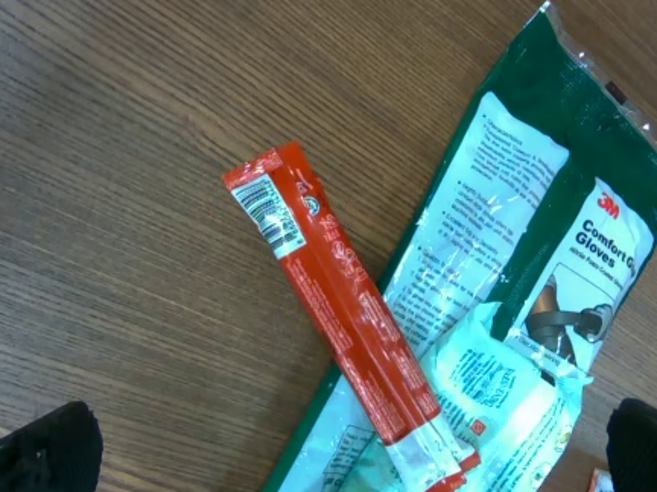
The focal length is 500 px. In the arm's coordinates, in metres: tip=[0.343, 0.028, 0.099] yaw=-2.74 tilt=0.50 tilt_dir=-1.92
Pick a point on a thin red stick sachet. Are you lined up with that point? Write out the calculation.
Thin red stick sachet: at (272, 186)
Going straight down, the gripper lands at: (256, 311)
Gap right in the picture ≈ 0.005 m
Gap up in the picture ≈ 0.050 m
Picture right, in the arm's axes = (cos(yaw), sin(yaw)) = (cos(-2.74), sin(-2.74)) = (-0.920, -0.391)
Picture up, in the arm's axes = (-sin(yaw), cos(yaw)) = (0.391, -0.920)
Move = gap right × picture right + gap up × picture up = 0.005 × (-0.920, -0.391) + 0.050 × (0.391, -0.920) = (0.015, -0.048) m
New position = tip + move = (0.343, 0.028) + (0.015, -0.048) = (0.358, -0.020) m
Length of the move = √(0.015² + (-0.048)²) = 0.050 m
Lined up (within 0.02 m)? 0.050 ≥ 0.02, so no
